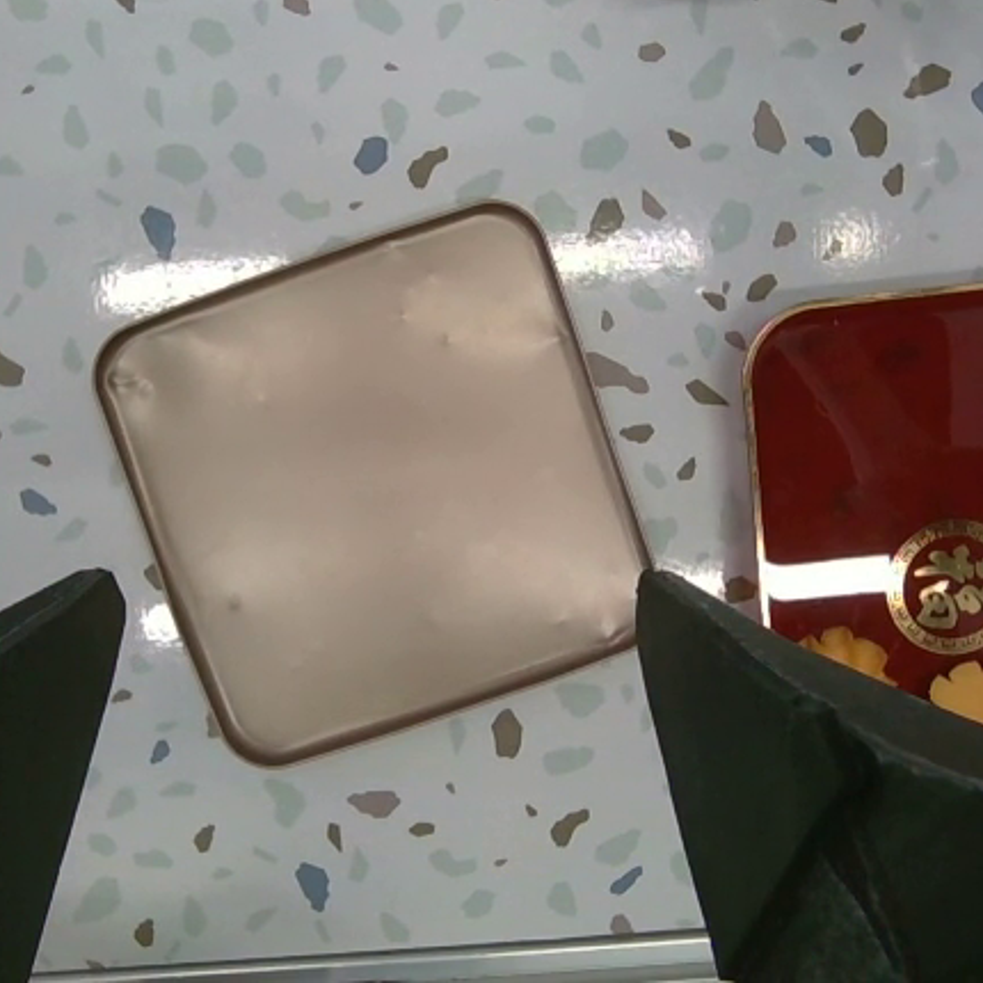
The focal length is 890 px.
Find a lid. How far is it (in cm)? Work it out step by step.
Location: (376, 476)
Endpoints: (159, 559), (601, 409)
Size in the image = √((601 − 159)² + (559 − 409)²) = 467 px
Real size ≈ 18.6 cm
Depth = focal length × real size ÷ size in the image = 890 × 18.6 ÷ 467 = 35.4 cm
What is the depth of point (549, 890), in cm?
36.9
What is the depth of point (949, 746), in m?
0.076
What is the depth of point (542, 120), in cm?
34.9
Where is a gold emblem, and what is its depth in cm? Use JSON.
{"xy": [954, 586], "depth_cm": 35.8}
